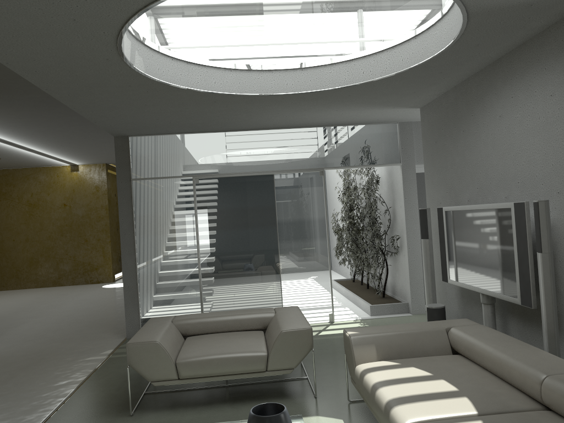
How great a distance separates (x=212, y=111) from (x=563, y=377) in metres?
4.18

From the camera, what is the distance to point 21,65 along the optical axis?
11.7 ft

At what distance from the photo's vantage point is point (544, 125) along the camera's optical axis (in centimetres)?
360

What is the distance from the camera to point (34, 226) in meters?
13.3

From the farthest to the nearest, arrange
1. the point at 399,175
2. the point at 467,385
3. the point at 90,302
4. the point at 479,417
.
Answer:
1. the point at 90,302
2. the point at 399,175
3. the point at 467,385
4. the point at 479,417

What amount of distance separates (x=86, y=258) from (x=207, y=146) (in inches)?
328

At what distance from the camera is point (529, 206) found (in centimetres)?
386

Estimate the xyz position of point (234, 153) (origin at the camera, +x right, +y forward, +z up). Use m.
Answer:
(-0.64, 6.65, 0.79)

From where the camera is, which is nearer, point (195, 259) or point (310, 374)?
point (310, 374)

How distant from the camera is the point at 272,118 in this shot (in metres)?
6.01

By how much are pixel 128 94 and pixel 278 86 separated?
4.70 feet

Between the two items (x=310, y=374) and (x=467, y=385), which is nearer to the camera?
(x=467, y=385)

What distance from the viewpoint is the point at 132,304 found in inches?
256

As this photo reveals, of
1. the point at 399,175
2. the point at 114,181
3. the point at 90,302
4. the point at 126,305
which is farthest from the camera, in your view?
the point at 114,181

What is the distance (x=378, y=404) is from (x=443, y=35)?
2.76 metres

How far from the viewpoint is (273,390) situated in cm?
418

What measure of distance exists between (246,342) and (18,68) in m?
2.78

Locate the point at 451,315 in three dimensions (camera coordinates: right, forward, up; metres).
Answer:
(1.90, 5.47, -1.17)

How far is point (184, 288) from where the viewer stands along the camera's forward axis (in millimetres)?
6568

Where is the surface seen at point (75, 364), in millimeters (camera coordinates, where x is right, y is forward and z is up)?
(-2276, 5389, -1692)

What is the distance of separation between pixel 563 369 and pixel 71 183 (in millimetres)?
13158

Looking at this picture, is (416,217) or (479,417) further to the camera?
(416,217)

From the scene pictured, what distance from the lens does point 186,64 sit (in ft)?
14.5
